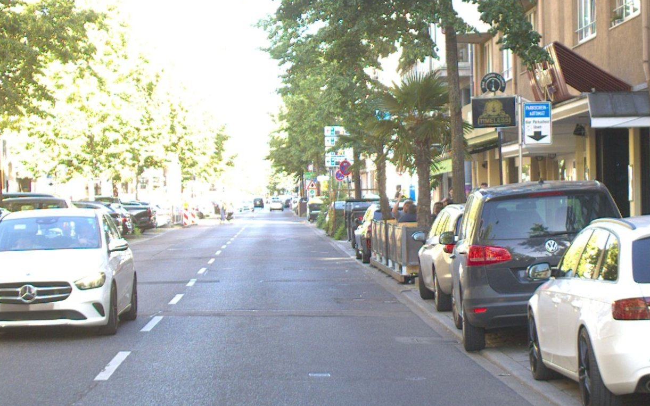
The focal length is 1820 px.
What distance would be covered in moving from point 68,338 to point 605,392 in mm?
9816

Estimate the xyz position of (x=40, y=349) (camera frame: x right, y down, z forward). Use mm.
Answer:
(-3060, 1571, 19611)

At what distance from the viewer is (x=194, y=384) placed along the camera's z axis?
15491 millimetres

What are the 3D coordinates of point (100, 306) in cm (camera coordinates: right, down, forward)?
(-263, 121, 2137)

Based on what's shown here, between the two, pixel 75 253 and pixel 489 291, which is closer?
pixel 489 291

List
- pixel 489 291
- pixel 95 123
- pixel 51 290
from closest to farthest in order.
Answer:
pixel 489 291 < pixel 51 290 < pixel 95 123

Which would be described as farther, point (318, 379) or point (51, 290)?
point (51, 290)

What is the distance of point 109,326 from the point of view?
22753mm

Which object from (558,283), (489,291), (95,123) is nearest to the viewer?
(558,283)

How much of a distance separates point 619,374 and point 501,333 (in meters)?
6.09

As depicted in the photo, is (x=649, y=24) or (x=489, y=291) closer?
(x=489, y=291)

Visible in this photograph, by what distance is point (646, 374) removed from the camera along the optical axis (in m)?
12.2

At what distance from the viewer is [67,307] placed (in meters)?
21.3

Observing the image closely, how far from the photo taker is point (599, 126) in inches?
1611

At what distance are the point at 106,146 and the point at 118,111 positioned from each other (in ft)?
5.76

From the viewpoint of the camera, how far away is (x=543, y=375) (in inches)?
629

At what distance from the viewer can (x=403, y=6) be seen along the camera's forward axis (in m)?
30.3

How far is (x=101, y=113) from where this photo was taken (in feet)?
259

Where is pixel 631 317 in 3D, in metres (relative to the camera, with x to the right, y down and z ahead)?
(2.05, 0.76, 12.21)

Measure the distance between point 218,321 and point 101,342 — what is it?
359cm

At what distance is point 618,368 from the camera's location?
12.5m

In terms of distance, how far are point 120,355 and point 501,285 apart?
3.95 meters

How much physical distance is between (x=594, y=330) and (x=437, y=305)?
44.2ft
